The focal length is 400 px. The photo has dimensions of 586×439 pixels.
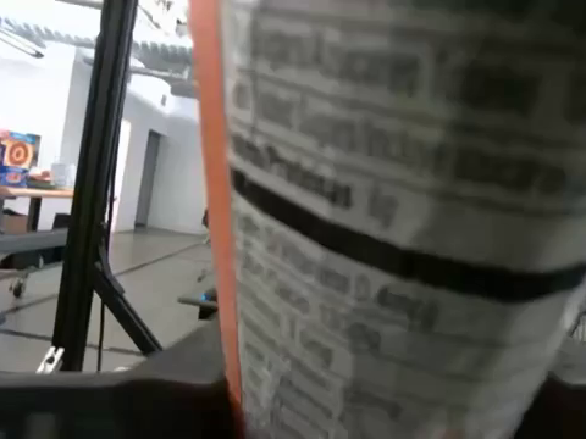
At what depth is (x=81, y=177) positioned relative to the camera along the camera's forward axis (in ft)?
1.88

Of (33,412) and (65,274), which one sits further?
(65,274)

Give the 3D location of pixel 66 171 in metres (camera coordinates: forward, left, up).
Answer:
(2.939, 1.608, 0.344)

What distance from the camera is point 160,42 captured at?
475.0 cm

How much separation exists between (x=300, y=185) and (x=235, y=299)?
0.02 m

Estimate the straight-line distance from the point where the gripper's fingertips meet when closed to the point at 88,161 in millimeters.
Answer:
564

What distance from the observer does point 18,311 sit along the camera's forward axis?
306.4 centimetres

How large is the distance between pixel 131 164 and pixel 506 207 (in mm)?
5366

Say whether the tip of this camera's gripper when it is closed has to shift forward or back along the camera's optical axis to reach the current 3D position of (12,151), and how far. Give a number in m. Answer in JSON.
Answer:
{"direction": "forward", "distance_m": 2.267}

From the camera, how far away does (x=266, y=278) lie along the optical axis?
0.189 feet

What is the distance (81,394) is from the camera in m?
0.04

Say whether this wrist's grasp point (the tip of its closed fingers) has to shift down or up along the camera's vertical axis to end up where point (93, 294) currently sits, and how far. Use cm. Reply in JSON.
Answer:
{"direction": "down", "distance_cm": 9.1}

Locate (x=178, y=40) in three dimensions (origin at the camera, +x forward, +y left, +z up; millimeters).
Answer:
(4770, 1336, 2114)

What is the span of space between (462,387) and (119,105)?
24.64 inches

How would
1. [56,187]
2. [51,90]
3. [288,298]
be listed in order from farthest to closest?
[51,90] → [56,187] → [288,298]

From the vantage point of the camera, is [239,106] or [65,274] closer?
[239,106]

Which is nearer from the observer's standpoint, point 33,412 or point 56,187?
point 33,412

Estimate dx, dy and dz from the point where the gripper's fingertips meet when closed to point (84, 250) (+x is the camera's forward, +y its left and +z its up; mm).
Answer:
(475, 314, -25)

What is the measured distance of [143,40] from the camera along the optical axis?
15.442 feet

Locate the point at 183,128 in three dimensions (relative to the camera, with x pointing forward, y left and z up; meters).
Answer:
(5.319, 1.423, 1.197)

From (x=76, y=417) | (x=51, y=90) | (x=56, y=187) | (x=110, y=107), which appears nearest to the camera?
(x=76, y=417)

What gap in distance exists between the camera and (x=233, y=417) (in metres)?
0.07

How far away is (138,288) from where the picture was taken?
3803 millimetres

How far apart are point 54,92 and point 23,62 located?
366 mm

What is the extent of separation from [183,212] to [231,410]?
5424mm

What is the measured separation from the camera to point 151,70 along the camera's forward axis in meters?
5.00

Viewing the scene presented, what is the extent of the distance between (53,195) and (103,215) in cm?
228.4
